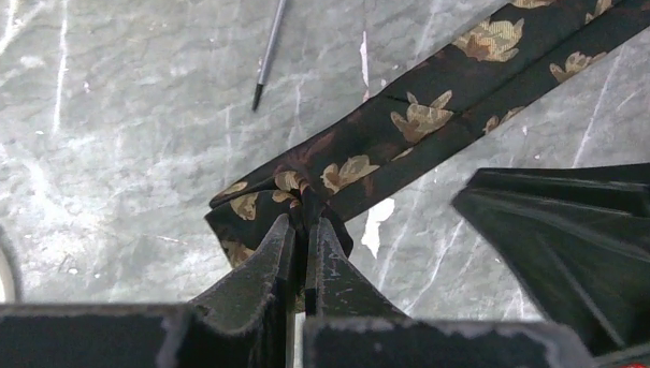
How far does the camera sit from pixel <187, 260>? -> 232 millimeters
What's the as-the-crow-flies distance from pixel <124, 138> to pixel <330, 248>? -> 139 millimeters
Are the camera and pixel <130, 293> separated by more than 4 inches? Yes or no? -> yes
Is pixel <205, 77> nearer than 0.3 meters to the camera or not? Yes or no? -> yes
